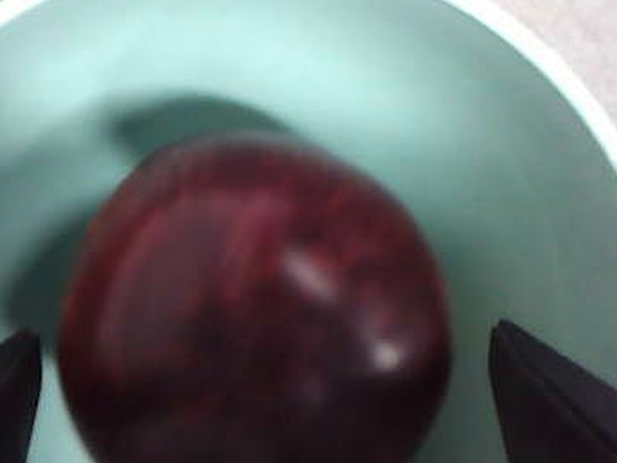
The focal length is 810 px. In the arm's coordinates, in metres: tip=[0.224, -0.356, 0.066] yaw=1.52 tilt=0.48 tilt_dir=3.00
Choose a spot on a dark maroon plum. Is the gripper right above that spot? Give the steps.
Dark maroon plum: at (256, 262)
Spot straight below the gripper: (275, 349)
Error right in the picture: about -0.004 m
Error up in the picture: about 0.013 m
Picture right, in the arm's axes = (cos(yaw), sin(yaw)) = (cos(1.52), sin(1.52)) = (0.051, 0.999)
Picture up, in the arm's axes = (-sin(yaw), cos(yaw)) = (-0.999, 0.051)
Move = error right * picture right + error up * picture up = -0.004 * (0.051, 0.999) + 0.013 * (-0.999, 0.051) = (-0.013, -0.003) m
Target = tip + move = (0.224, -0.356) + (-0.013, -0.003) = (0.211, -0.359) m
Length of the move = sqrt((-0.013)^2 + (-0.003)^2) = 0.013 m
Lined up (within 0.02 m)? 0.013 < 0.02, so yes
